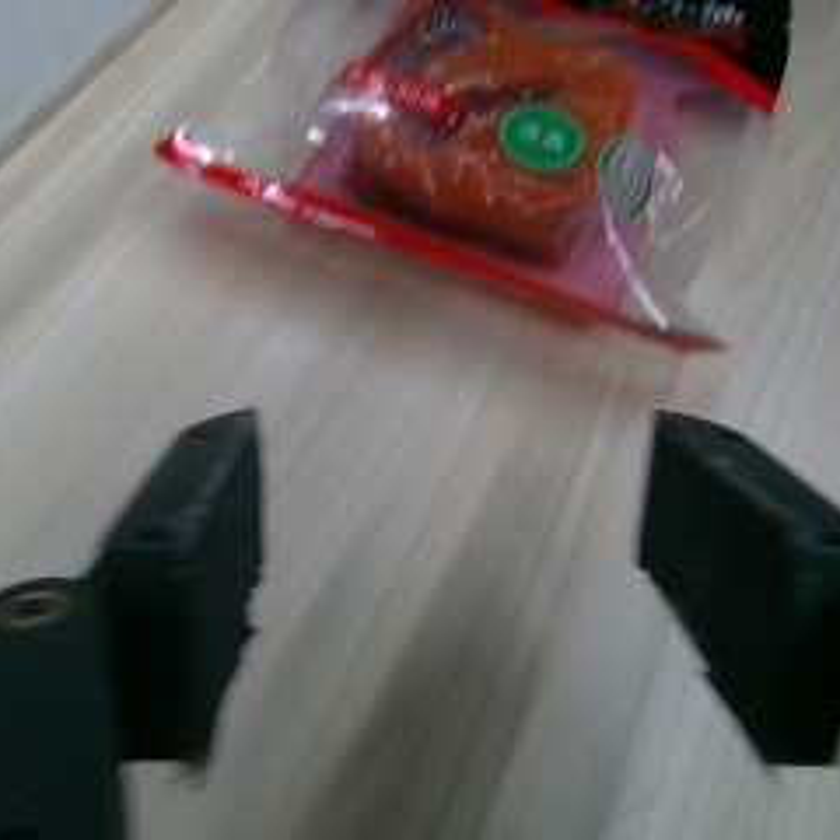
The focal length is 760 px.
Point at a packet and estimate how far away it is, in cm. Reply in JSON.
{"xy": [505, 145], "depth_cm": 15.1}
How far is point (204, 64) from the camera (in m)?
0.185
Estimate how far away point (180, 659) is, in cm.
6.9
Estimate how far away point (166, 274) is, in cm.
15.6
